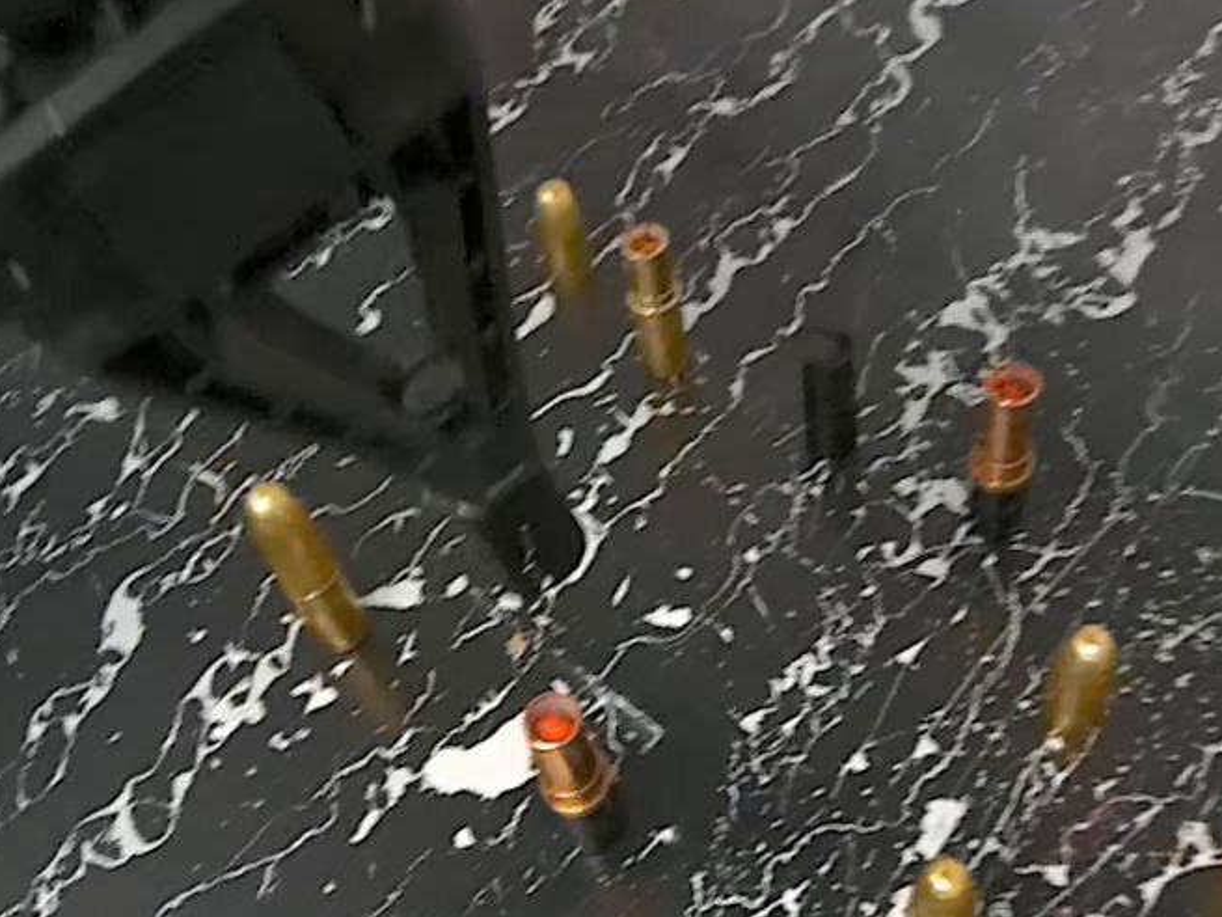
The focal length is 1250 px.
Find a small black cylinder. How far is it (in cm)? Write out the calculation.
Pixel: (824, 349)
Endpoints: (823, 326), (829, 466)
Apparent size = √((829 − 823)² + (466 − 326)²) = 140 px
Physical size ≈ 4.7 cm
Distance from the camera = focal length × physical size ÷ apparent size = 1250 × 4.7 ÷ 140 = 42.0 cm
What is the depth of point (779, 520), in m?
0.445
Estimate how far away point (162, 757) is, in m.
0.419
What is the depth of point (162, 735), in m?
0.423
